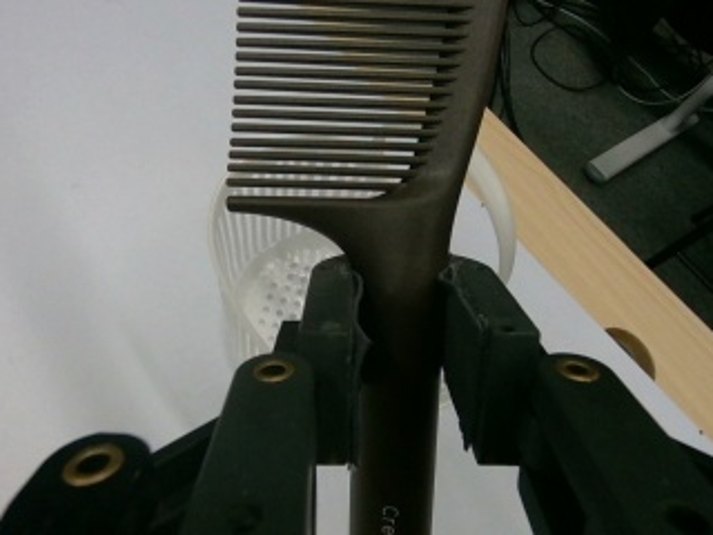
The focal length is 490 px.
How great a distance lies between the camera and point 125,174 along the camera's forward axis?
0.31 m

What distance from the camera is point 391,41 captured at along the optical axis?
7.5cm

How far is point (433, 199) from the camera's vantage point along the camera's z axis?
7.7cm

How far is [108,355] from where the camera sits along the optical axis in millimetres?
256

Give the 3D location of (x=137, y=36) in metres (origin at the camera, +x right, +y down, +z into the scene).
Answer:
(-0.165, -0.174, 0.363)

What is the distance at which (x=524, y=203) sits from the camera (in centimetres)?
38.6

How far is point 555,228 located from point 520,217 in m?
0.03

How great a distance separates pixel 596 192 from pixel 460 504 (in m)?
1.22

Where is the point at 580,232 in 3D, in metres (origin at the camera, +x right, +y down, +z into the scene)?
(0.178, -0.027, 0.384)

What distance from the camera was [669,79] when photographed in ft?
4.98

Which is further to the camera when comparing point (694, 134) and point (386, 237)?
point (694, 134)

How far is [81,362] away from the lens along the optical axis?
0.25 m

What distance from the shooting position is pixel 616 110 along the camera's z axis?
143.5 centimetres

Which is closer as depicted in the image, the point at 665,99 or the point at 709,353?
the point at 709,353

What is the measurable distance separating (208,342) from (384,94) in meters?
0.22

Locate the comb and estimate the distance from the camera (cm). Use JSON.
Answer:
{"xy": [393, 157], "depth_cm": 7.7}

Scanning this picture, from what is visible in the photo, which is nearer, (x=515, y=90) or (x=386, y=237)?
(x=386, y=237)

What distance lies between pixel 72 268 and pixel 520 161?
33.9 cm
